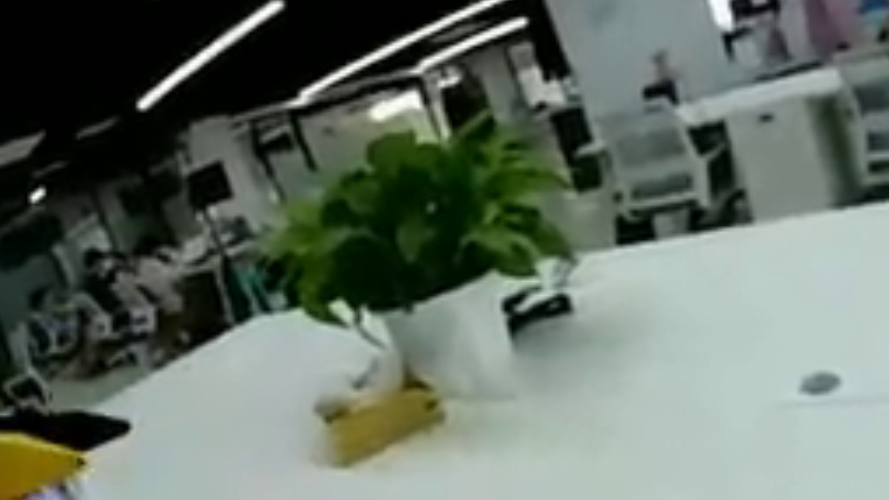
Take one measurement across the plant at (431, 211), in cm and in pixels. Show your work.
Real size ≈ 36.0 cm
Endpoints: (275, 255), (558, 177)
Size in the image = √((558 - 275)² + (255 - 177)²) = 294 px
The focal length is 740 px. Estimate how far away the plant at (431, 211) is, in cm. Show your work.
Distance from the camera = focal length · real size / size in the image = 740 · 36.0 / 294 = 90.6 cm
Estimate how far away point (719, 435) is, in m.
0.589
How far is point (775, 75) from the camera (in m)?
4.984
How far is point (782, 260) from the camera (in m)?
0.948
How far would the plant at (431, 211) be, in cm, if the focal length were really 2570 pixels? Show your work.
Distance from the camera = focal length · real size / size in the image = 2570 · 36.0 / 294 = 314.7 cm
